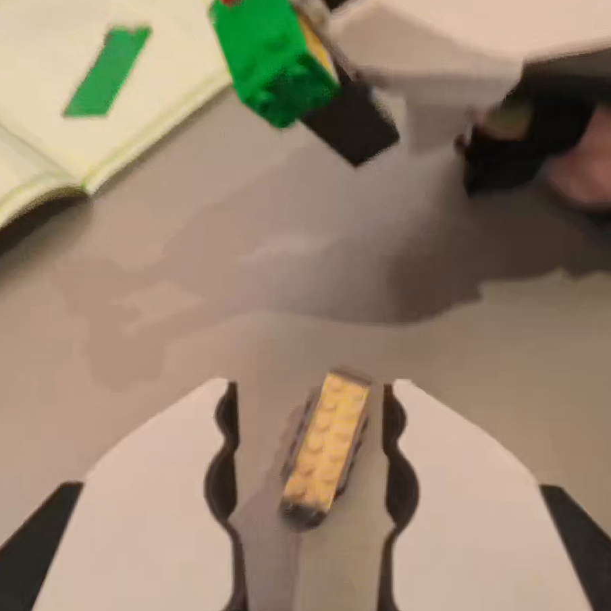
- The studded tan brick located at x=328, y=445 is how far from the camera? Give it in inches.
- 7.0 in
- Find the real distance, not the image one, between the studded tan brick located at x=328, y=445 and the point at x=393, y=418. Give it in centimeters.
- 6.4 cm
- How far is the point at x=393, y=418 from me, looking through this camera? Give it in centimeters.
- 11.9 cm
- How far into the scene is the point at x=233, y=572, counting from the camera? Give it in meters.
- 0.071 m
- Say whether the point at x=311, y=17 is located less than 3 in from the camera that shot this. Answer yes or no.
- no
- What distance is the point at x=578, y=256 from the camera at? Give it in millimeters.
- 259 mm
